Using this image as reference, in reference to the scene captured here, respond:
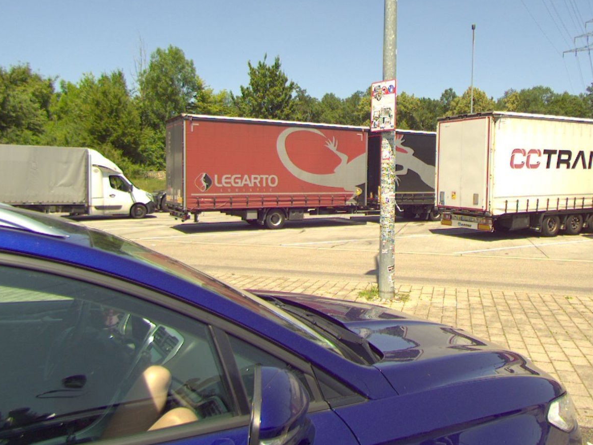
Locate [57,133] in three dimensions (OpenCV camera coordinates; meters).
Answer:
(-17.73, -6.38, 37.92)

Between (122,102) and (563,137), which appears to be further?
(122,102)

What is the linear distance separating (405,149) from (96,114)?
82.6ft

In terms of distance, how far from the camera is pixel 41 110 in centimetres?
4220

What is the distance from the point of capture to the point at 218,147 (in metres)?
18.0

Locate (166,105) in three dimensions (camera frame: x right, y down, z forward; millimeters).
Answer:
(-10404, -9113, 40554)

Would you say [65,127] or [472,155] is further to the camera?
[65,127]

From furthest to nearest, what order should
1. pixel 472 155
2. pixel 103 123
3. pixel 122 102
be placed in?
pixel 122 102 → pixel 103 123 → pixel 472 155

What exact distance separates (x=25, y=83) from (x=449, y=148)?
4084 centimetres

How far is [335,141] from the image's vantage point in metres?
20.2

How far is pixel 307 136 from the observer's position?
19.6 m

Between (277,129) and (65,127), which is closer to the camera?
(277,129)

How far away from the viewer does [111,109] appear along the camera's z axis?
122 feet

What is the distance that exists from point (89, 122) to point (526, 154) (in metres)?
31.4

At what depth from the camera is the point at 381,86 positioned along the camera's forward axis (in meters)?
6.35

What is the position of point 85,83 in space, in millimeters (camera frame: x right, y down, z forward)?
(-17741, -11276, 42579)

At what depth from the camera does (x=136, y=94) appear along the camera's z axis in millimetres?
47912

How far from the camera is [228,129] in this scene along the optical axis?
18.1 metres

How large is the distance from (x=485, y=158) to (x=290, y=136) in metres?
7.38

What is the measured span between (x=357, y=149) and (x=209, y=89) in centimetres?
2844

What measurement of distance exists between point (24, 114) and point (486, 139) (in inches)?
1496

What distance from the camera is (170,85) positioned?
4043 cm

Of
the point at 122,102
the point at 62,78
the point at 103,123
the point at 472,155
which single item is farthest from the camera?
the point at 62,78
